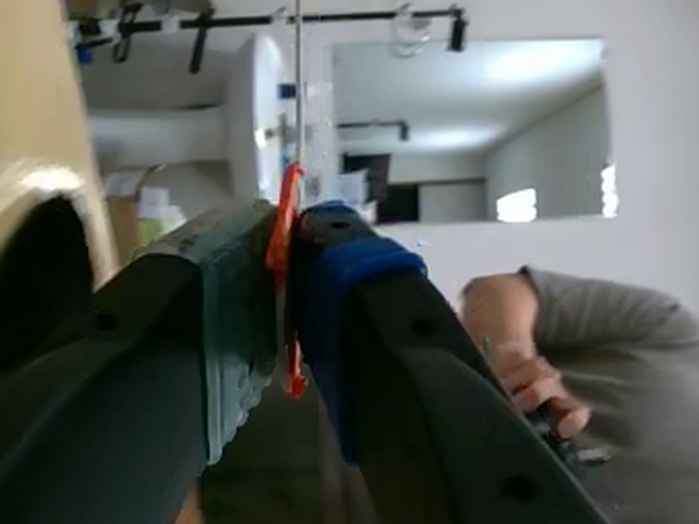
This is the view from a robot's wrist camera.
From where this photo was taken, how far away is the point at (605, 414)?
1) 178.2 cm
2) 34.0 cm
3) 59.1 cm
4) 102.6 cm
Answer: 4
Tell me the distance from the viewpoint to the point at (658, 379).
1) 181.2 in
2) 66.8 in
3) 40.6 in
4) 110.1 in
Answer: 3
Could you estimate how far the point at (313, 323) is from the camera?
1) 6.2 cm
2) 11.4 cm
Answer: 2
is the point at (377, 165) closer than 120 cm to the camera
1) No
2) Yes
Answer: 1
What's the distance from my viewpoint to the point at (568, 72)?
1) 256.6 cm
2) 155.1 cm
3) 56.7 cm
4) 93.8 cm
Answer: 1
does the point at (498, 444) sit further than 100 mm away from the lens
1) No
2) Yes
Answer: 1
